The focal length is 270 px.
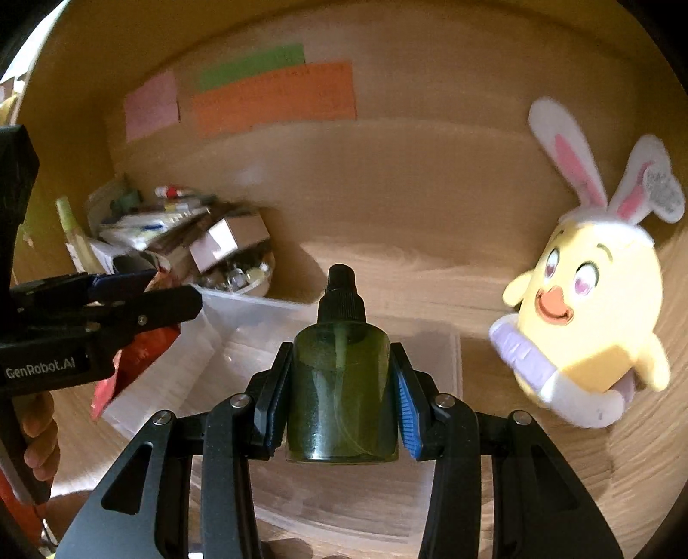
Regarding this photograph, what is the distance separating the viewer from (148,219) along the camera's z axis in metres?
0.253

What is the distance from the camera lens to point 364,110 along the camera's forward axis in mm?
214

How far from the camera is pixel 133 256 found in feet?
0.773

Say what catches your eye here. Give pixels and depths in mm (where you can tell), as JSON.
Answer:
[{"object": "bin", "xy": [434, 348], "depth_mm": 184}, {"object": "green spray bottle", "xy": [342, 387], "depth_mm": 83}, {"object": "plush chick", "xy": [589, 323]}]

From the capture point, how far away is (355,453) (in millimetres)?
71

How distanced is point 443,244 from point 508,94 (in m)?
0.178

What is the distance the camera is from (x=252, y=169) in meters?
0.284

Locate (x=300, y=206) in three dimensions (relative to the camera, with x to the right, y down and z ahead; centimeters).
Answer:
(-4.5, -9.2, 29.7)

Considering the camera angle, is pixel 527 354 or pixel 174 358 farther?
pixel 174 358

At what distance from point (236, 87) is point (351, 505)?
0.414m

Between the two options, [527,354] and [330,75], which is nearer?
[527,354]

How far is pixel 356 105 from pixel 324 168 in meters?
0.076

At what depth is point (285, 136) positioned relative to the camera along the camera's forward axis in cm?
25.0

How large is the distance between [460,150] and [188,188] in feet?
1.152

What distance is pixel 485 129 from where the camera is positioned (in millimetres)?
187

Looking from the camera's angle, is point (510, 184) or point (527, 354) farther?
point (510, 184)

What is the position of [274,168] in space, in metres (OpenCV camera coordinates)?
(-0.074, -0.133, 0.276)

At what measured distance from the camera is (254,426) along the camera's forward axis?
0.069 metres
